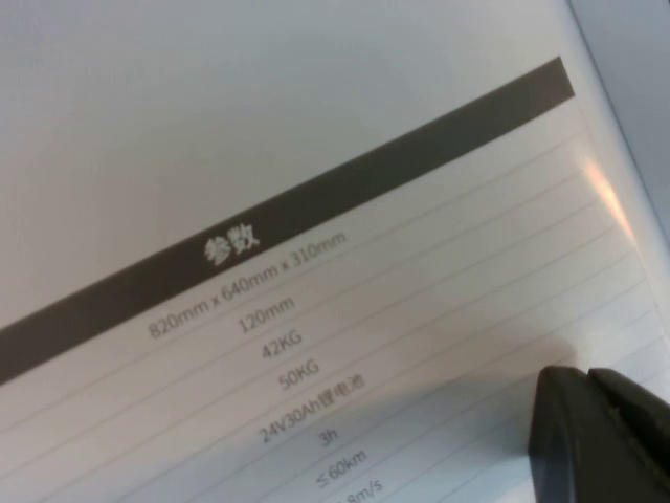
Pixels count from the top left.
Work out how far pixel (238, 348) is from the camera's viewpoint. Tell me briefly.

Close to 128 millimetres.

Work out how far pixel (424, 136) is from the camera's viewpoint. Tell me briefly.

Close to 138 millimetres.

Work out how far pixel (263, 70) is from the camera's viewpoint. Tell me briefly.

Close to 130 millimetres.

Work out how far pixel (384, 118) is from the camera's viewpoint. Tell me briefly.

Close to 136 millimetres.

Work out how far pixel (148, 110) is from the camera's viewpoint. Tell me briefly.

Close to 125 millimetres.

